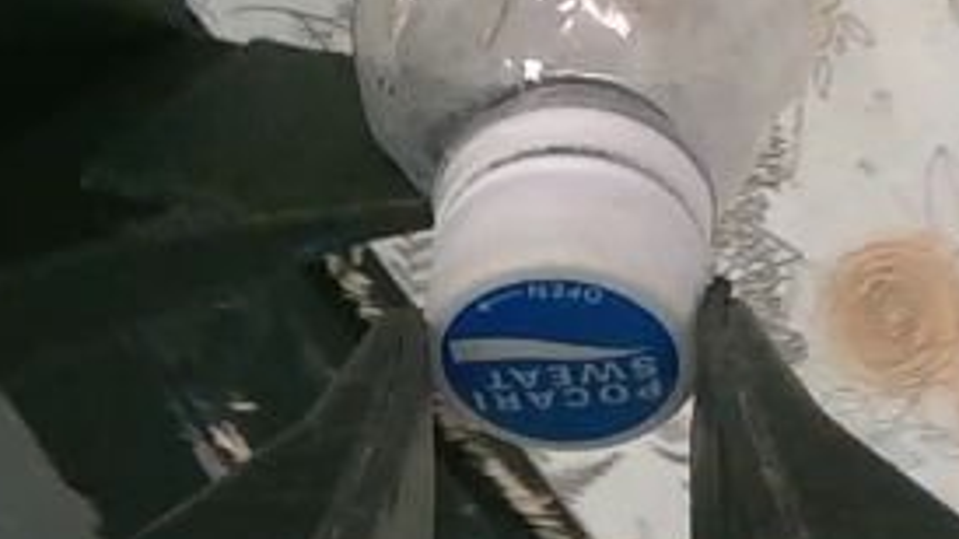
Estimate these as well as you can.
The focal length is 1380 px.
Which lies at the greater depth: the bottle at (579, 26) or the cap? Reply in plain English.
The bottle, by depth.
The cap less wide than 1 cm?
no
Between the cap at (572, 208) and the bottle at (579, 26), how far is it? Reply in plain English.
Roughly 3.2 cm.
